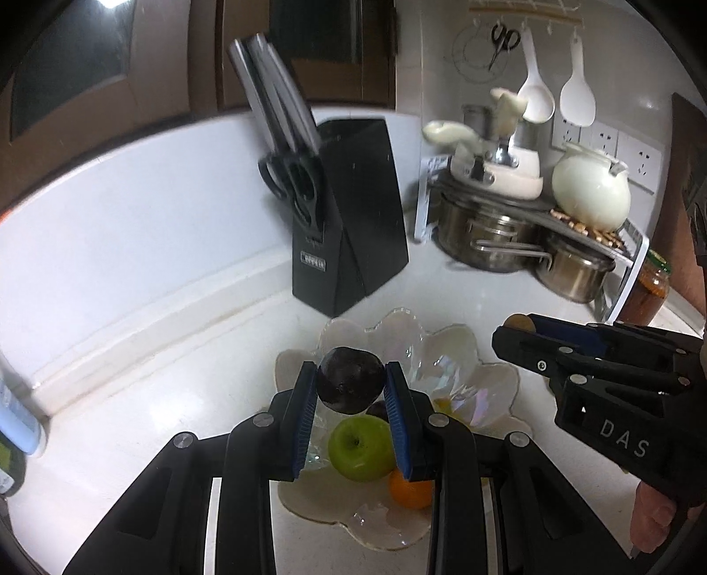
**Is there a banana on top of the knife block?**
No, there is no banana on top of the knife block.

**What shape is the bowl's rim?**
Scalloped, like flower petals

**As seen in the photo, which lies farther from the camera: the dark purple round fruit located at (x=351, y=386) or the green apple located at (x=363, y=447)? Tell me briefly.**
Probably the green apple.

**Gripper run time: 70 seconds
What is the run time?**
70 seconds

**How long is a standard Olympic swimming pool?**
50 metres

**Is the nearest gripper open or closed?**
Closed on a dark round fruit

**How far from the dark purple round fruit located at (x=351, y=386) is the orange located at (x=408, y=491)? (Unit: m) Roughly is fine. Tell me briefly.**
Estimated: 0.10m.

